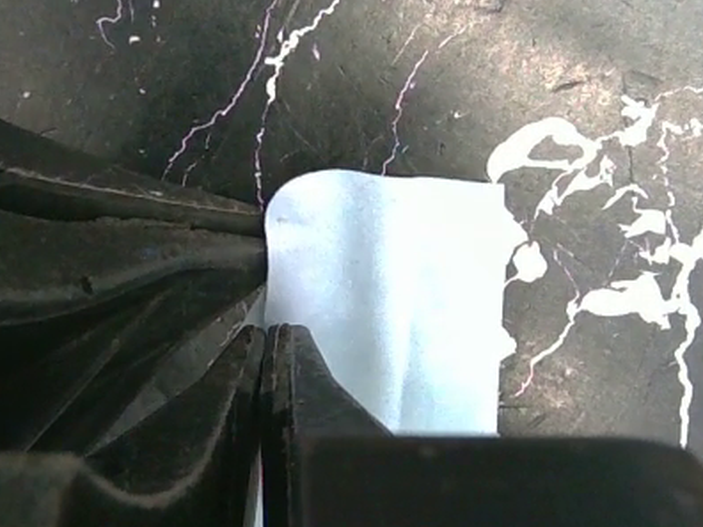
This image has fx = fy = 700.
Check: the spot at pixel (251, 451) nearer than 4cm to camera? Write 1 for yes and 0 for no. 0
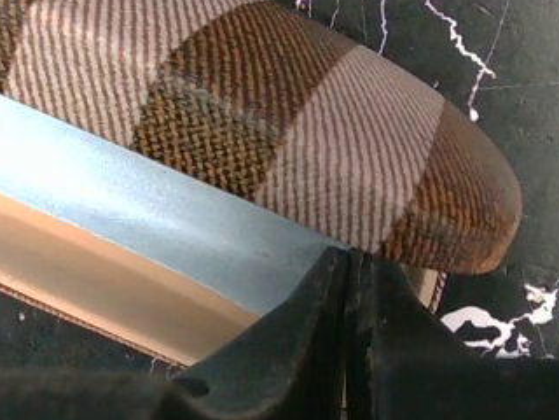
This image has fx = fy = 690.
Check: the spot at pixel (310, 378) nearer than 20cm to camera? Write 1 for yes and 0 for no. 1
